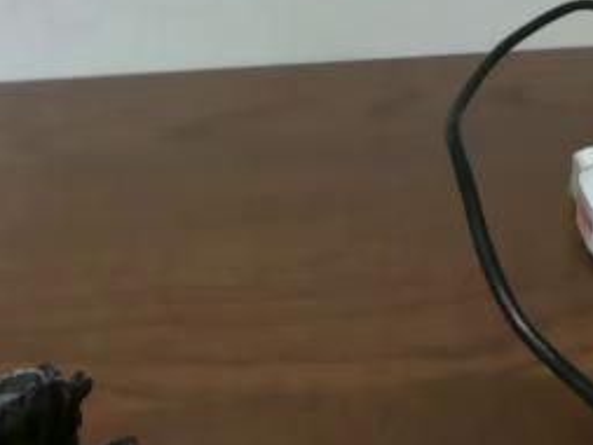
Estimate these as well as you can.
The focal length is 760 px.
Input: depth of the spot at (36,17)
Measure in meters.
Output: 0.618 meters.
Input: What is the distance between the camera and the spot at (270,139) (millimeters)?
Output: 521 millimeters.
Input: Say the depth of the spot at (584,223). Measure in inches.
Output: 13.9 inches.
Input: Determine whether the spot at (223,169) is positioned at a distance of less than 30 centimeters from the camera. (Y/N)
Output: N.
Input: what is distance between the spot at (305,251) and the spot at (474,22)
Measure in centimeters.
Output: 28.6 centimeters.
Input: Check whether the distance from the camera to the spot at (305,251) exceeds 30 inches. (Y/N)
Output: N.
